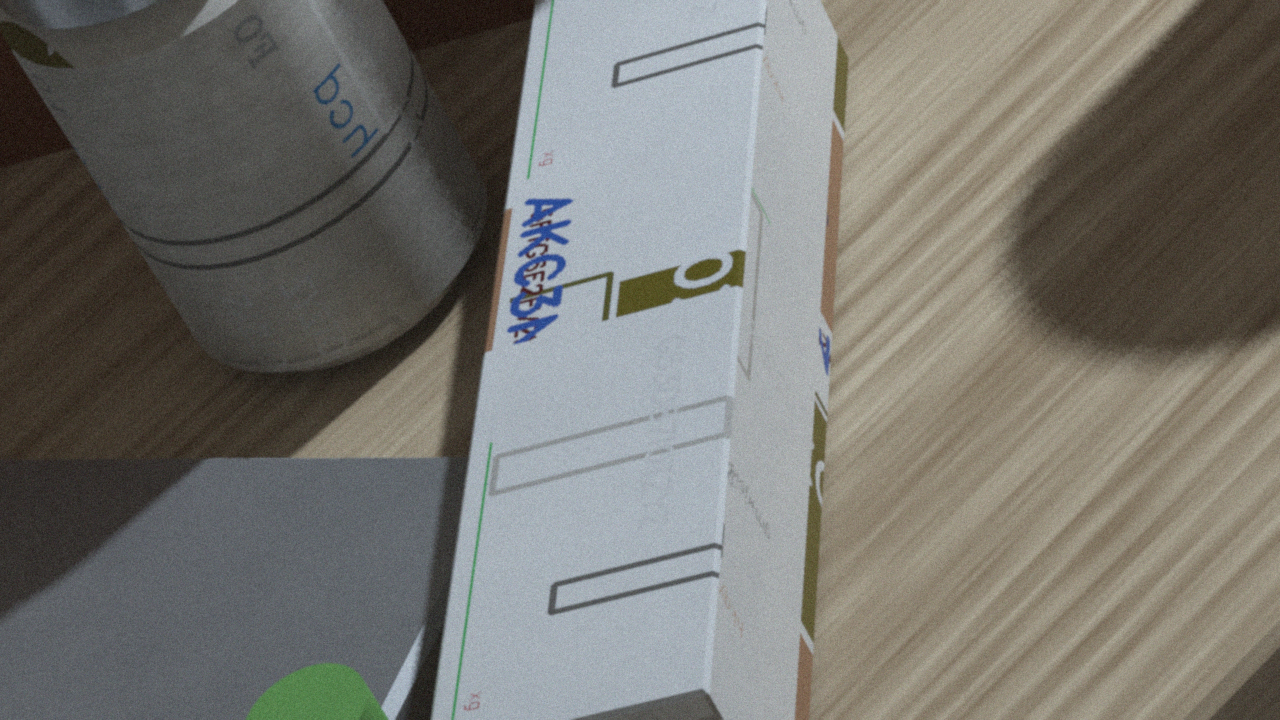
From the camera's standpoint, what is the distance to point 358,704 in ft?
2.213

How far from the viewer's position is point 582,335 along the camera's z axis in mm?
728

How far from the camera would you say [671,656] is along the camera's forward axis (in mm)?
663

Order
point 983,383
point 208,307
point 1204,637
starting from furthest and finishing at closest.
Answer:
1. point 208,307
2. point 983,383
3. point 1204,637

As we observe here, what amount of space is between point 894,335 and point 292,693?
0.441 ft

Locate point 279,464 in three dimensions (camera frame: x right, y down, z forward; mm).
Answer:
(-63, 18, 780)

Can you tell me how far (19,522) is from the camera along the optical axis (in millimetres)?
799

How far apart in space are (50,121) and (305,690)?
24.9 centimetres

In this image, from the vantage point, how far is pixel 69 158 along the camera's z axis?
902mm

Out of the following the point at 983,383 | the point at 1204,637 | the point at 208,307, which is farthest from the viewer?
the point at 208,307

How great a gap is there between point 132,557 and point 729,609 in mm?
146

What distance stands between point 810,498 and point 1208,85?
10.9cm

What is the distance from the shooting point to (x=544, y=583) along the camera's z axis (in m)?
0.687

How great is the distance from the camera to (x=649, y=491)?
27.26 inches

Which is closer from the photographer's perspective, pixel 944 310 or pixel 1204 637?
pixel 1204 637

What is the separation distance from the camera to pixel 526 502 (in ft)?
2.305

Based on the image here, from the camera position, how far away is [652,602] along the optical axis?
0.674 metres

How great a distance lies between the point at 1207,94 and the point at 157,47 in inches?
7.13

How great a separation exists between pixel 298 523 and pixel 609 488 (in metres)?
0.088

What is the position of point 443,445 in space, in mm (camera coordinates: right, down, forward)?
(-35, 15, 786)

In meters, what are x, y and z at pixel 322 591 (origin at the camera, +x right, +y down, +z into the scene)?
(-0.053, 0.039, 0.750)

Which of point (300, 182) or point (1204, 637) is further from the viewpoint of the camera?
point (300, 182)
